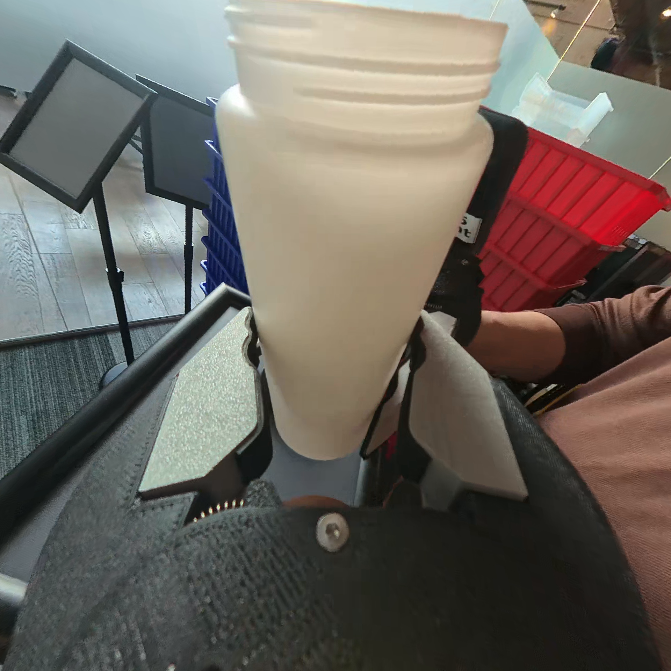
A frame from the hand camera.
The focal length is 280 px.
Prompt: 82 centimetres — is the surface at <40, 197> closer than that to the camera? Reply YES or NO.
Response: NO.

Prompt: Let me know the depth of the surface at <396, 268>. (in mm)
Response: 79 millimetres.

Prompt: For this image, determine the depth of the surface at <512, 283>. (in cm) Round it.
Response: 58 centimetres.

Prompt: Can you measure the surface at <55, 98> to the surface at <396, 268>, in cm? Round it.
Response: 98 centimetres.

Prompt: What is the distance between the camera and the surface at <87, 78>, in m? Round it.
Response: 0.62 metres.

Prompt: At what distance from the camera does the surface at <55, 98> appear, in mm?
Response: 623 millimetres.

